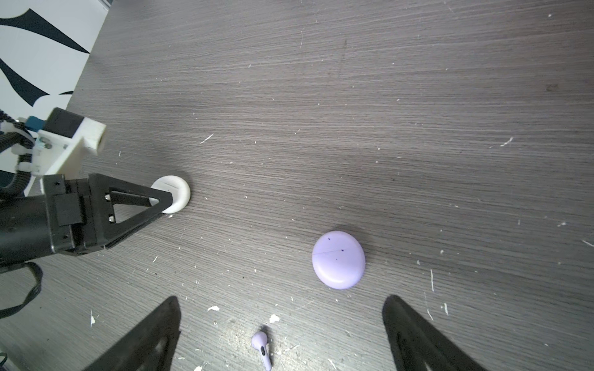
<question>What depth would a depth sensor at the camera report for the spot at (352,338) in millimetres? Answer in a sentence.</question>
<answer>The distance from the camera to the spot at (352,338) is 190 millimeters.</answer>
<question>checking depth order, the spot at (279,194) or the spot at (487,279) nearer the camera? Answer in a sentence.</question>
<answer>The nearer to the camera, of the spot at (279,194) and the spot at (487,279), is the spot at (487,279).</answer>
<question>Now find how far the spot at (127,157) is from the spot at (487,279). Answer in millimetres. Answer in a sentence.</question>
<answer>Going straight from the spot at (487,279) to the spot at (127,157) covers 493 millimeters.</answer>
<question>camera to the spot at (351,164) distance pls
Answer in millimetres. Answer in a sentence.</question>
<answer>The camera's distance to the spot at (351,164) comes out to 230 millimeters.</answer>
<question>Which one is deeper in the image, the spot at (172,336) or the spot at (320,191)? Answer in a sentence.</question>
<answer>When the spot at (320,191) and the spot at (172,336) are compared by camera distance, the farther is the spot at (320,191).</answer>
